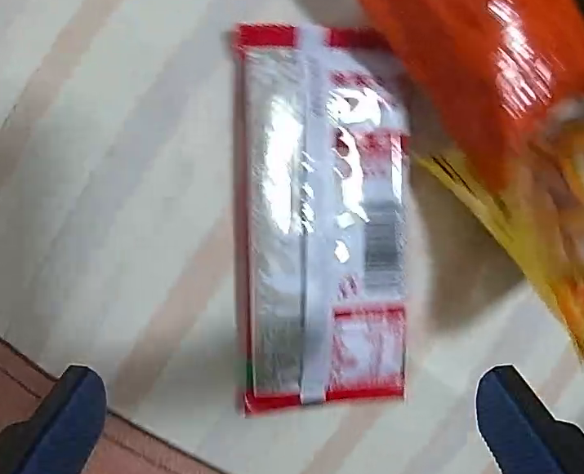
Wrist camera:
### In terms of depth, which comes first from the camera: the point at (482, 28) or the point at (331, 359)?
the point at (482, 28)

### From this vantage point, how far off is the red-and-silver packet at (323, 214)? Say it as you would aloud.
seventeen centimetres

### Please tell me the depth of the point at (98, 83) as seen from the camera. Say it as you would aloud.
fifteen centimetres

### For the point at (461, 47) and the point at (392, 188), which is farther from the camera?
the point at (392, 188)

